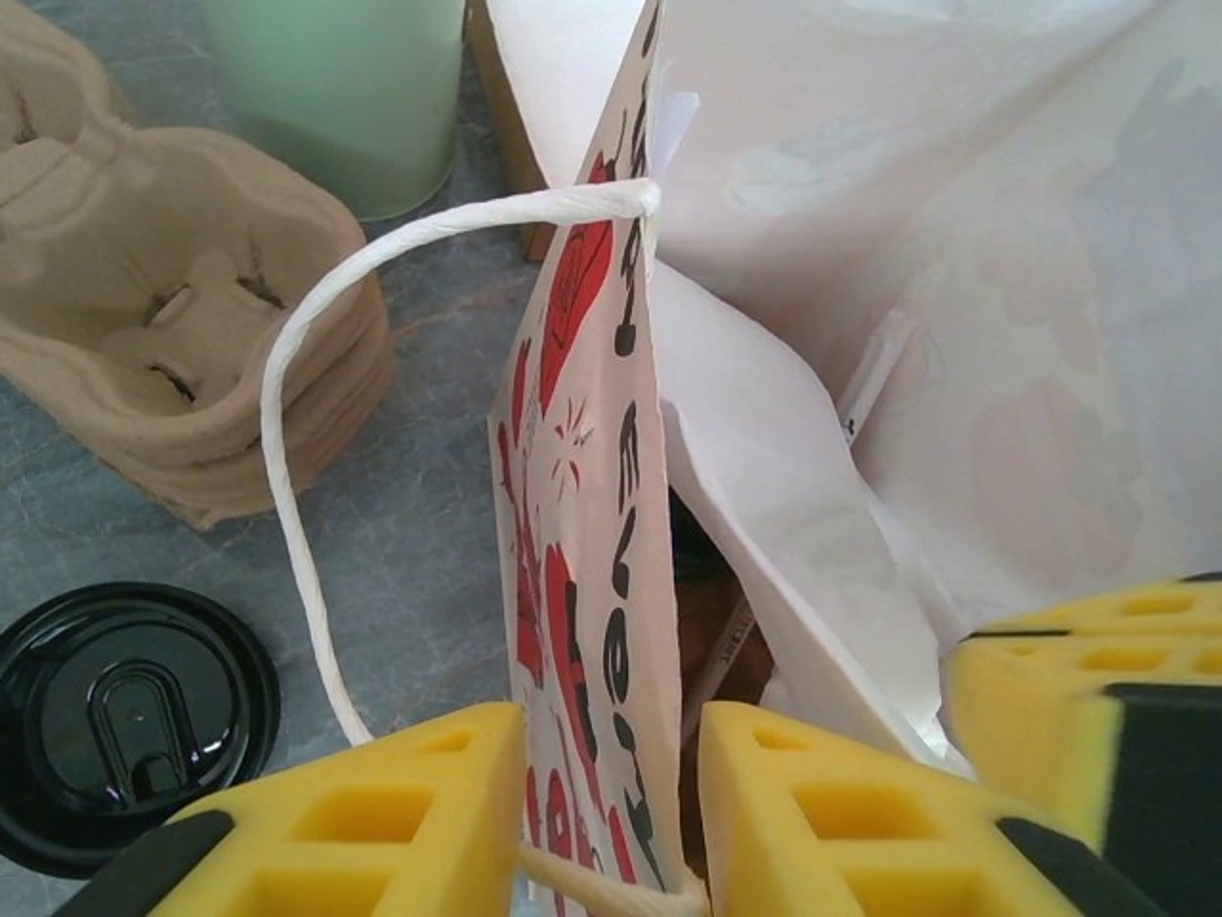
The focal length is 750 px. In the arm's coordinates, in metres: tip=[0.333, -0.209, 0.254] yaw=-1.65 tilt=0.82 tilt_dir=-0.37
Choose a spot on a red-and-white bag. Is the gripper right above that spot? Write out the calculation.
Red-and-white bag: pixel (581, 574)
Where the gripper would land: (452, 723)
Gap right in the picture ≈ 0.004 m
Gap up in the picture ≈ 0.026 m
Picture right, in the arm's axes = (cos(yaw), sin(yaw)) = (cos(-1.65), sin(-1.65)) = (-0.079, -0.997)
Picture up, in the arm's axes = (-sin(yaw), cos(yaw)) = (0.997, -0.079)
Move = gap right × picture right + gap up × picture up = 0.004 × (-0.079, -0.997) + 0.026 × (0.997, -0.079) = (0.026, -0.006) m
New position = tip + move = (0.333, -0.209) + (0.026, -0.006) = (0.359, -0.215) m
Distance to move = √(0.026² + (-0.006)²) = 0.027 m
Lined up (within 0.02 m)? 0.027 ≥ 0.02, so no
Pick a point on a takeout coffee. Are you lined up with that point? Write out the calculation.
Takeout coffee: pixel (125, 717)
Where the gripper would land: (452, 723)
Gap right in the picture ≈ -0.112 m
Gap up in the picture ≈ 0.003 m
Picture right, in the arm's axes = (cos(yaw), sin(yaw)) = (cos(-1.65), sin(-1.65)) = (-0.079, -0.997)
Picture up, in the arm's axes = (-sin(yaw), cos(yaw)) = (0.997, -0.079)
Move = gap right × picture right + gap up × picture up = -0.112 × (-0.079, -0.997) + 0.003 × (0.997, -0.079) = (0.012, 0.111) m
New position = tip + move = (0.333, -0.209) + (0.012, 0.111) = (0.345, -0.098) m
Distance to move = √(0.012² + 0.111²) = 0.112 m
Lined up (within 0.02 m)? 0.112 ≥ 0.02, so no
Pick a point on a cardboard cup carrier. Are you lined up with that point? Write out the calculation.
Cardboard cup carrier: pixel (153, 327)
Where the gripper would land: (452, 723)
Gap right in the picture ≈ -0.117 m
Gap up in the picture ≈ 0.135 m
Picture right, in the arm's axes = (cos(yaw), sin(yaw)) = (cos(-1.65), sin(-1.65)) = (-0.079, -0.997)
Picture up, in the arm's axes = (-sin(yaw), cos(yaw)) = (0.997, -0.079)
Move = gap right × picture right + gap up × picture up = -0.117 × (-0.079, -0.997) + 0.135 × (0.997, -0.079) = (0.144, 0.106) m
New position = tip + move = (0.333, -0.209) + (0.144, 0.106) = (0.477, -0.103) m
Distance to move = √(0.144² + 0.106²) = 0.179 m
Lined up (within 0.02 m)? 0.179 ≥ 0.02, so no
